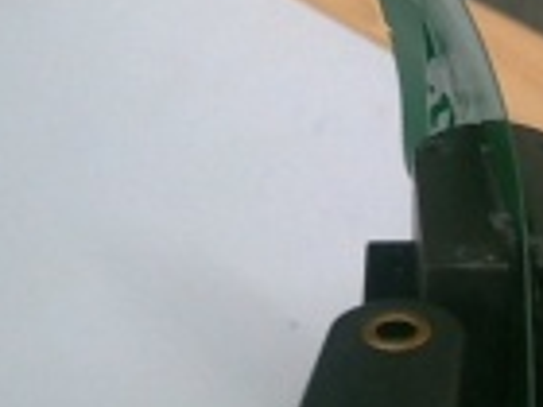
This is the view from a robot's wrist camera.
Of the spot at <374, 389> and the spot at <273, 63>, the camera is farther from the spot at <273, 63>.
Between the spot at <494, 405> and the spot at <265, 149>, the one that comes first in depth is the spot at <494, 405>.
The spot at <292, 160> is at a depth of 16 in.
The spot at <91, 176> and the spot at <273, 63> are 4 in apart.
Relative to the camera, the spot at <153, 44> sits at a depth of 18 in.
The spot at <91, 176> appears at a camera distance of 17 in.
